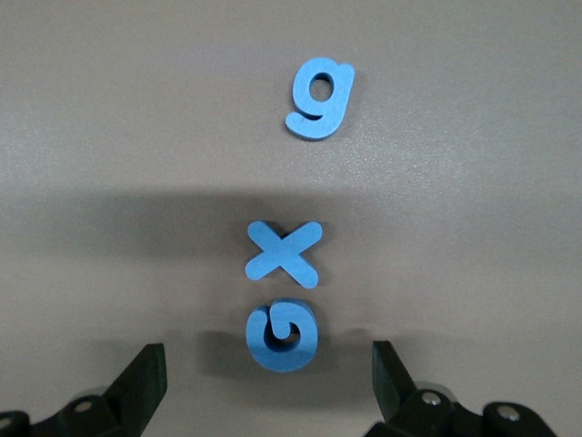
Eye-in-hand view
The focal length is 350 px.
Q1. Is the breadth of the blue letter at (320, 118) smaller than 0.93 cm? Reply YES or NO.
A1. NO

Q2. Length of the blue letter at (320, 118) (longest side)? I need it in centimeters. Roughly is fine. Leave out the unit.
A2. 3

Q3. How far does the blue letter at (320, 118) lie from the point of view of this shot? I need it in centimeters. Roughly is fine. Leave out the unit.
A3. 14

